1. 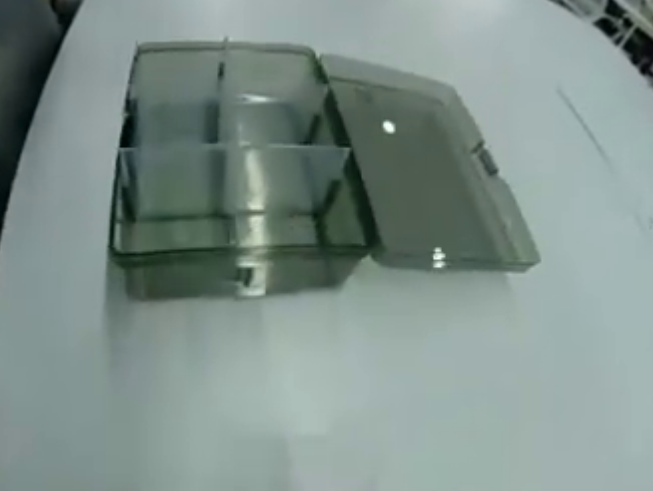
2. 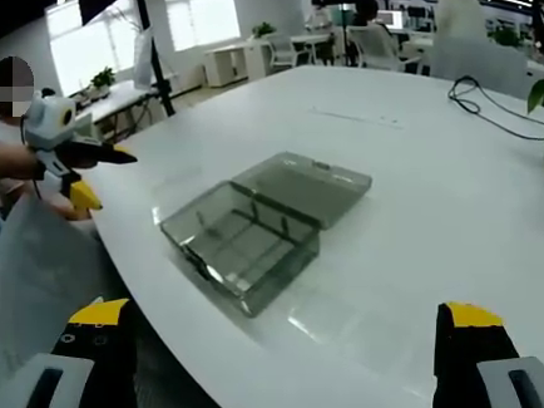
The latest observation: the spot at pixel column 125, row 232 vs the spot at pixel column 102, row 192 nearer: the spot at pixel column 125, row 232
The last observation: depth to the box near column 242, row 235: 13.3 in
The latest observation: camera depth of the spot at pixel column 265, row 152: 20.1 in
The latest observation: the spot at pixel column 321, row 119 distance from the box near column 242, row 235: 15.4 in
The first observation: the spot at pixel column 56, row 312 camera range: 6.9 in
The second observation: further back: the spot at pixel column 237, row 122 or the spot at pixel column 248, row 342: the spot at pixel column 237, row 122
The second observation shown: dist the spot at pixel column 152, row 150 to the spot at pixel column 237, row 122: 9.5 in
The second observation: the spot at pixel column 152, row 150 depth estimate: 25.4 in
